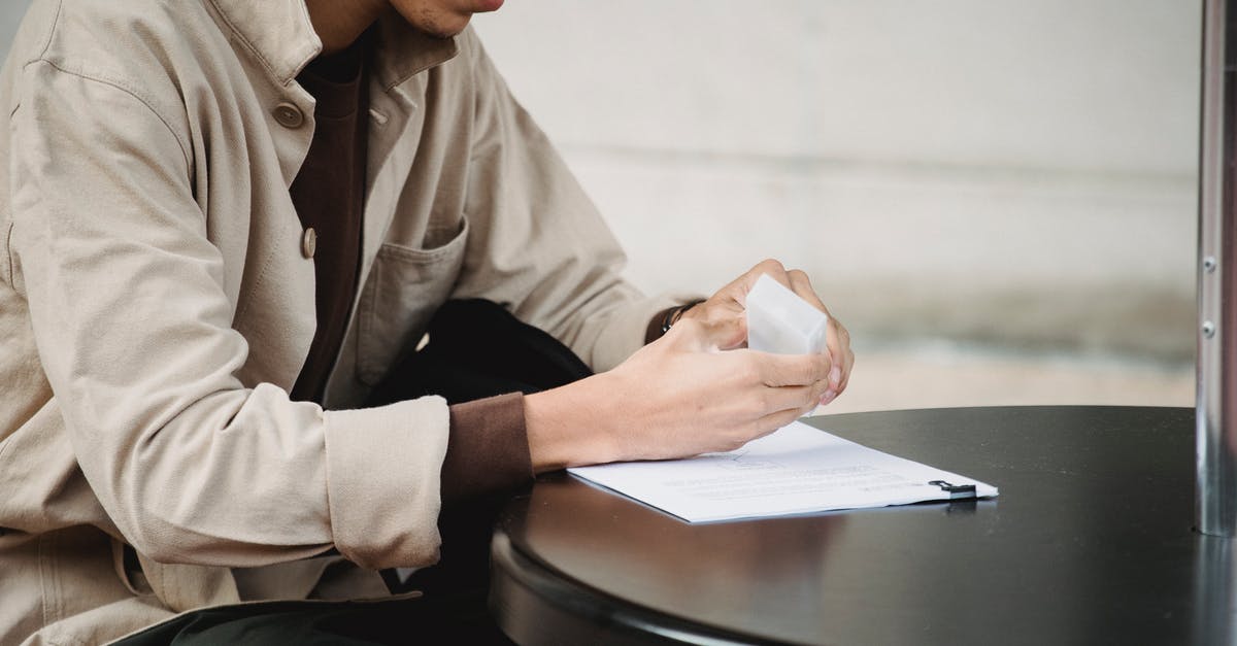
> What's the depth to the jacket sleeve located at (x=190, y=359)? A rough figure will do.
About 152 cm
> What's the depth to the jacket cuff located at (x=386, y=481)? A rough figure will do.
About 150 cm
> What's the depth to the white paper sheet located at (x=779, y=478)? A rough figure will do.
About 152 cm
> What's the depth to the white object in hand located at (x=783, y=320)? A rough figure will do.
About 160 cm
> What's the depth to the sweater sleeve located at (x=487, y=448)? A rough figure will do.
About 153 cm
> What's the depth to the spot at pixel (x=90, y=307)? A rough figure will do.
About 152 cm
